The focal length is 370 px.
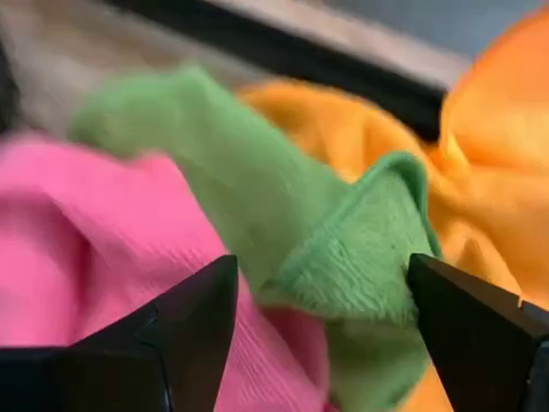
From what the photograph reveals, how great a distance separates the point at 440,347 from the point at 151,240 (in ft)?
0.273

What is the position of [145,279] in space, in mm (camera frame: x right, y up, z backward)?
(-38, -22, -111)

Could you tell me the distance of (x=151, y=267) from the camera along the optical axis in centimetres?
11.0

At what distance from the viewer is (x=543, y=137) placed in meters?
0.138

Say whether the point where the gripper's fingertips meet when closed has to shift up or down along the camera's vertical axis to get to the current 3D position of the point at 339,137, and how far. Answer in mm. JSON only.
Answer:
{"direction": "up", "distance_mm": 48}

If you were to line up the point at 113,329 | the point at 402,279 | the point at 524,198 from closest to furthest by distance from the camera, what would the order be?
1. the point at 113,329
2. the point at 402,279
3. the point at 524,198

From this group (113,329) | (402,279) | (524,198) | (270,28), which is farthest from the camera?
(270,28)

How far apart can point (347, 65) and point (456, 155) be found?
69 millimetres

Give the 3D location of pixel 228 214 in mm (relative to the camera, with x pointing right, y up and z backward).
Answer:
(-16, -3, -128)

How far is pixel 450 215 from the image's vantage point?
0.147 meters

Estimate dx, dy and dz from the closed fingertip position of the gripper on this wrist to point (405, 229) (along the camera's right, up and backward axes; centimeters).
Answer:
(2.6, 1.2, -0.3)

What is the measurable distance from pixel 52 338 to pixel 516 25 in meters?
0.197

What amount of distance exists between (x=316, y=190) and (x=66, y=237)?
81 millimetres

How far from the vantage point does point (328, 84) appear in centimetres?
18.3

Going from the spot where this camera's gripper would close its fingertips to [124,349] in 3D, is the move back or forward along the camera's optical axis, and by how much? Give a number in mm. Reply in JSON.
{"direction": "back", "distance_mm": 51}

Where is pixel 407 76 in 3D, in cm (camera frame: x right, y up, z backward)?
(6.2, 6.0, -17.1)

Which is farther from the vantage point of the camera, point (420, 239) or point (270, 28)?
point (270, 28)

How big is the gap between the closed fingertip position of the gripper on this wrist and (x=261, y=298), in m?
0.020

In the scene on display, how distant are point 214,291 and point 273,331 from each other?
3.8cm

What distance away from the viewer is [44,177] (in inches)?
4.58

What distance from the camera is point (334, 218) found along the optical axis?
0.103 meters

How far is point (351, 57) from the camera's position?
0.179 meters

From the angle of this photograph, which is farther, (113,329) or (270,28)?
(270,28)

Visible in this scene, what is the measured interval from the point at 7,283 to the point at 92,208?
34mm

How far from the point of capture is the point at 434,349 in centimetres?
9.0

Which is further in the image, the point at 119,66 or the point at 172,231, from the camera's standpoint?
the point at 119,66

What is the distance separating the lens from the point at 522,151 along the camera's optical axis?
13.9 cm
